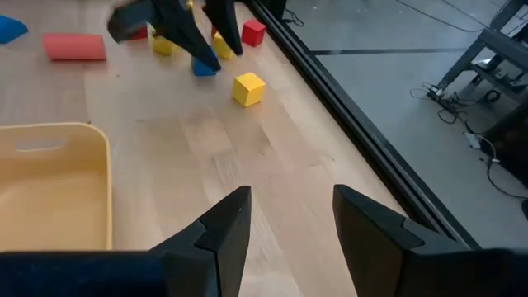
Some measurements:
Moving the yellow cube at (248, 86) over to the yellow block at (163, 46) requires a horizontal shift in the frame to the left.
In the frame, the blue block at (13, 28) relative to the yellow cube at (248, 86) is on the left.
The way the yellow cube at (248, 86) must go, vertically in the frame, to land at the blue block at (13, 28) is up.
